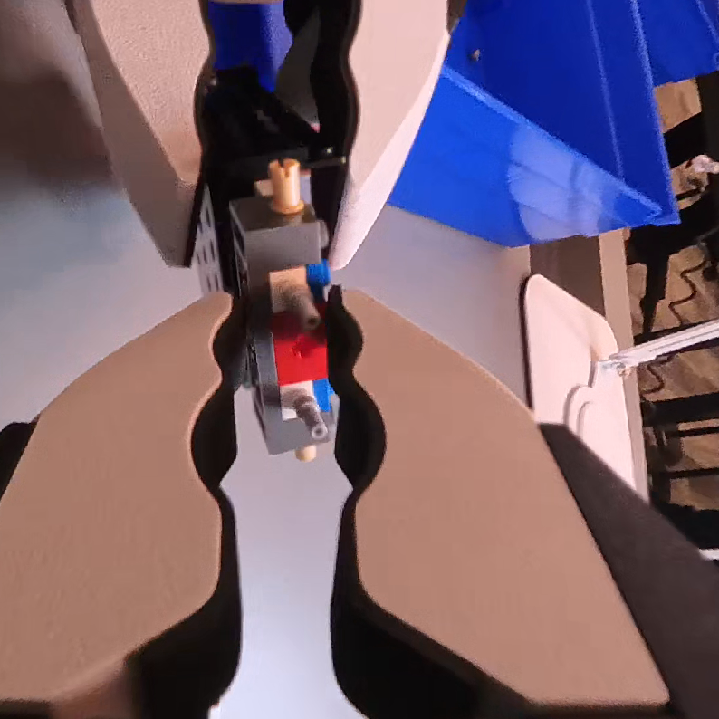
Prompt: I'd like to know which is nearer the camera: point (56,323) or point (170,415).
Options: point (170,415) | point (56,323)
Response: point (170,415)

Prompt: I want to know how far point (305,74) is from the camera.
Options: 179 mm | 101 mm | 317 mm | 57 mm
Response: 179 mm

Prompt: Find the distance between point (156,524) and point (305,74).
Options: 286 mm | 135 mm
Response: 135 mm

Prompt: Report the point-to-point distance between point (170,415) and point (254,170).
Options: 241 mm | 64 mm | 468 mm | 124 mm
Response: 64 mm

